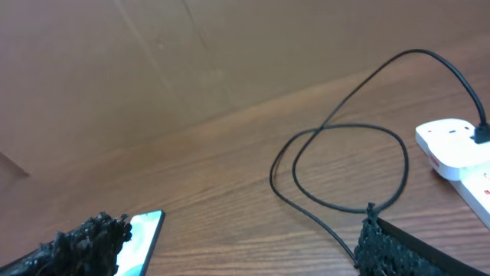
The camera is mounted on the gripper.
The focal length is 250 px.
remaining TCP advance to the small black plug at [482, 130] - 0.171 metres
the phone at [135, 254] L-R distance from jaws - 0.182 metres to the left
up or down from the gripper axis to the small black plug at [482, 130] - down
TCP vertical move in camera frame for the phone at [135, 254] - down
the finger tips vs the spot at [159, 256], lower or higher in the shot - higher
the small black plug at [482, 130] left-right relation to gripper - right
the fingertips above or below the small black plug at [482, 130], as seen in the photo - below
